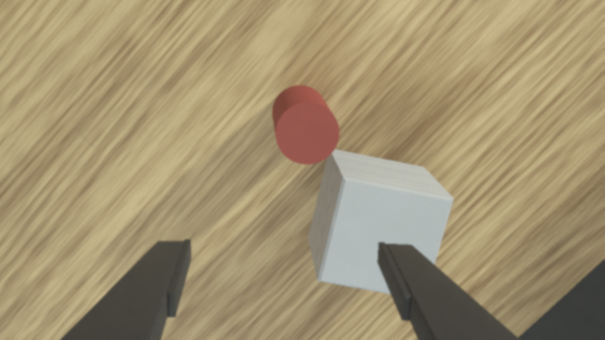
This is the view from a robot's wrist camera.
Along where the gripper points, the separation between its tips and the cube @ (372,216) is 110 millimetres.
Relative to the jaws, the side-to-side position of the cube @ (372,216) is 41 millimetres right.
The cylinder @ (304,126) sits 113 millimetres from the gripper's fingertips.
Comparing the surface at (120,90) with the surface at (529,198), the fingertips are nearer to the surface at (120,90).
